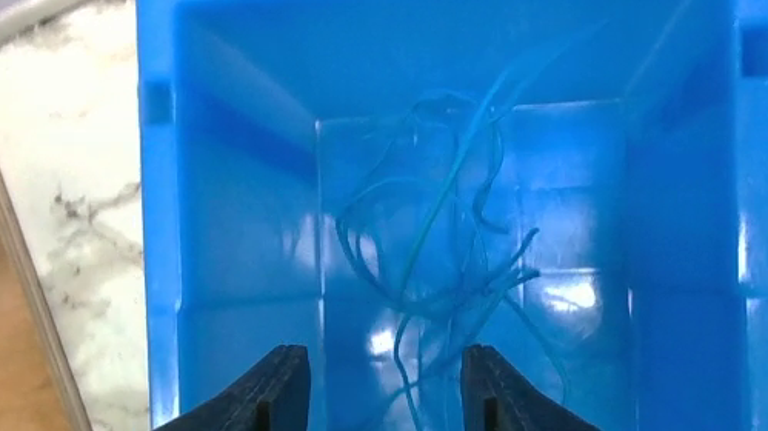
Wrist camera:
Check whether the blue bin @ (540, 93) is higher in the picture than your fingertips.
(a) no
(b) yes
b

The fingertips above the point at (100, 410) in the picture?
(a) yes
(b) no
a

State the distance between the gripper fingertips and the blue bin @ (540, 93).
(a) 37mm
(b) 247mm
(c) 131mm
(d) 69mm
c

